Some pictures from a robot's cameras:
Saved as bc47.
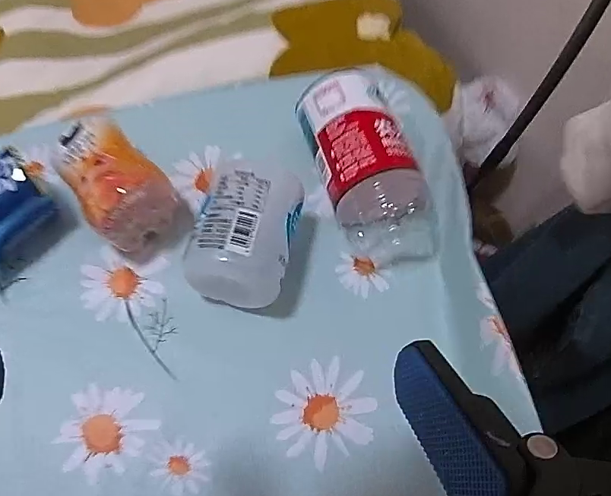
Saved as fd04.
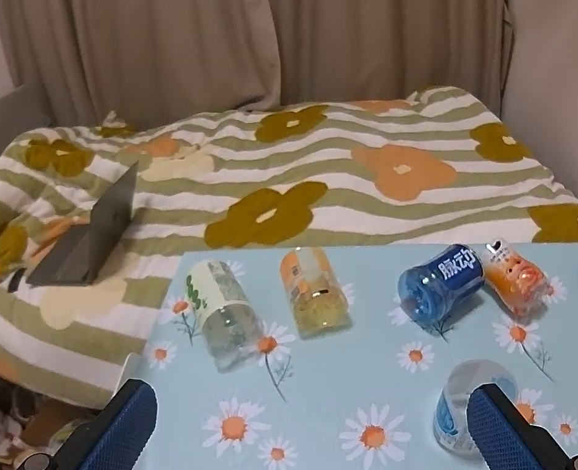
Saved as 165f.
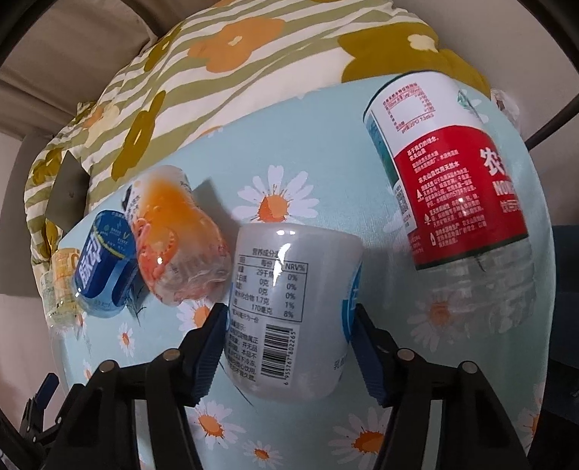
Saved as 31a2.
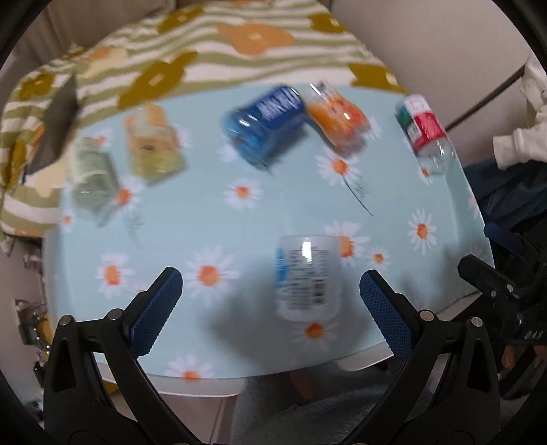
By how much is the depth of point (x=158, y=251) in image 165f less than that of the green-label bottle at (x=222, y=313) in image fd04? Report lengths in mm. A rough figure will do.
260 millimeters
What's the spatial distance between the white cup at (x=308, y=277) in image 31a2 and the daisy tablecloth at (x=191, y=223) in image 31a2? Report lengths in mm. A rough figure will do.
142 millimeters
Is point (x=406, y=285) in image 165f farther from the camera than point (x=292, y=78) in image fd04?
nope
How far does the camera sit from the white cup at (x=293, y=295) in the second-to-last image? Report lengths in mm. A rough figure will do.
81 millimeters
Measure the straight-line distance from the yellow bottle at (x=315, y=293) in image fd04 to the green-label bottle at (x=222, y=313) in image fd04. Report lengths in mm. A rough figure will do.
96 millimeters
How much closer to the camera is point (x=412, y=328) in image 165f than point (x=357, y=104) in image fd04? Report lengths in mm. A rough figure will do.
1314 millimeters
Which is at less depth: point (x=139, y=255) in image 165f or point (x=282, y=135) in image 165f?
point (x=139, y=255) in image 165f
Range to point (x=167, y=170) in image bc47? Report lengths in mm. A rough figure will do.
338 millimeters
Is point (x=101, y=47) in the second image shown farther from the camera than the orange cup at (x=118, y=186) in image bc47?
yep
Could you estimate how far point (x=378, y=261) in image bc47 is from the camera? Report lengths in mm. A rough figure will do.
318 millimeters
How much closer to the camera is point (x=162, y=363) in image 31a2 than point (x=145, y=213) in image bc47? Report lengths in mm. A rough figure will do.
108 millimeters
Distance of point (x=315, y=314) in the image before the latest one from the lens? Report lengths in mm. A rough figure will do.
81 millimeters
